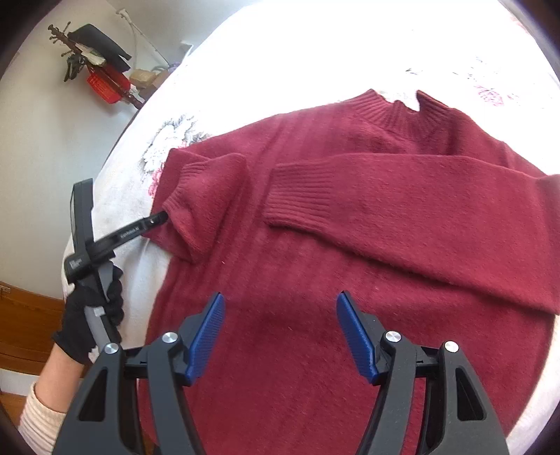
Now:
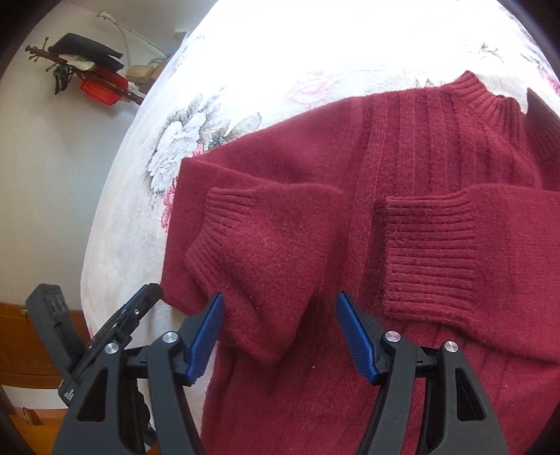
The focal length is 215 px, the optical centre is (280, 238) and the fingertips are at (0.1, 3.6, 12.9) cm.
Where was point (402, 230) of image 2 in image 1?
[281, 179]
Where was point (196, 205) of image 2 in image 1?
[175, 176]
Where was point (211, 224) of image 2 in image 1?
[181, 181]
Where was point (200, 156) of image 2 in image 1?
[182, 148]
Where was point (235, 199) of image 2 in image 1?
[196, 167]
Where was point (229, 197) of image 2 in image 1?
[193, 167]
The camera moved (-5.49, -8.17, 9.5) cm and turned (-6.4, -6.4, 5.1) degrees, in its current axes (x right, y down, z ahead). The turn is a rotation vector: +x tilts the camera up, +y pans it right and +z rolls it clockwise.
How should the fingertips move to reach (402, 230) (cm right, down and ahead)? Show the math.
In image 1: (281, 179)
Lens distortion: too large to triangulate
Depth ~ 11.5 cm
Right of the camera ~ 7.4 cm
Down from the camera ~ -0.5 cm
Offset = (right, down, depth) - fingertips = (7.4, -0.5, 11.5) - (0.1, 3.6, 12.9) = (7.3, -4.1, -1.4) cm
Between the fingers? no
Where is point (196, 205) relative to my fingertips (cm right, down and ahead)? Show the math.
In image 1: (175, 176)
Lens distortion: too large to triangulate
Depth ~ 18.6 cm
Right of the camera ~ -7.7 cm
Down from the camera ~ -3.0 cm
Offset = (right, down, depth) - fingertips = (-7.7, -3.0, 18.6) - (0.1, 3.6, 12.9) = (-7.8, -6.6, 5.7) cm
Between the fingers? no
